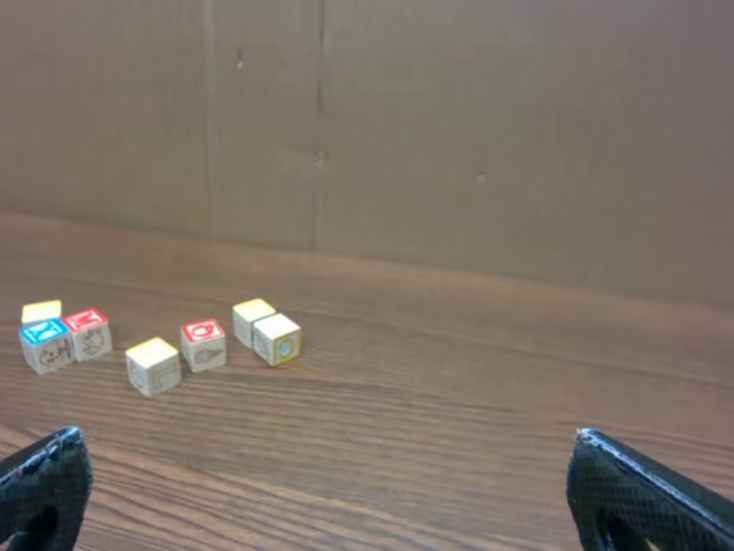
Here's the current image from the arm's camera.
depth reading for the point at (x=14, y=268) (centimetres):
54.6
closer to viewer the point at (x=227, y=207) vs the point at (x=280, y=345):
point at (x=280, y=345)
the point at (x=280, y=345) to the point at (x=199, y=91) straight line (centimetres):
36.6
